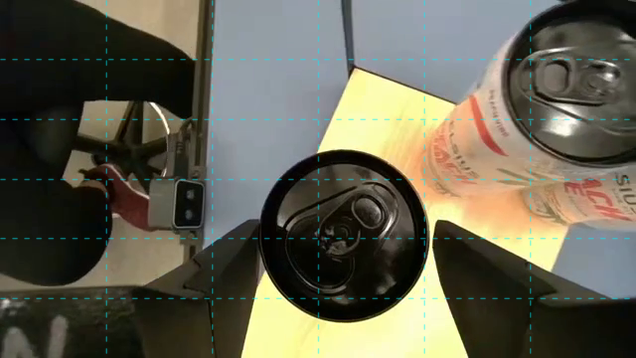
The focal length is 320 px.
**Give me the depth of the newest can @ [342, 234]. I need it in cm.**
About 10.9 centimetres from the camera.

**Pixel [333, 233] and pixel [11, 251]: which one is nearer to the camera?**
Pixel [333, 233], by the look of it.

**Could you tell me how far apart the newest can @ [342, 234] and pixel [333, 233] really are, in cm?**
That's roughly 0.3 centimetres.

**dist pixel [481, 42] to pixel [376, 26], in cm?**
The distance is about 10.8 centimetres.

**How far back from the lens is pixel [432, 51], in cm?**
Looks like 33.1 centimetres.

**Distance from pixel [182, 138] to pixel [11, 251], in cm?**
That's roughly 39.8 centimetres.

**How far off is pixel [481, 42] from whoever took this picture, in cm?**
Roughly 32.5 centimetres from the viewpoint.

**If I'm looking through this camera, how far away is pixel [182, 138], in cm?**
It's roughly 30.6 centimetres from the lens.

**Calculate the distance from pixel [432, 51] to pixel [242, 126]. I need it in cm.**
Best guess: 21.0 centimetres.

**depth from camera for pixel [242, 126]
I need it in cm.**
32.8 centimetres from the camera.

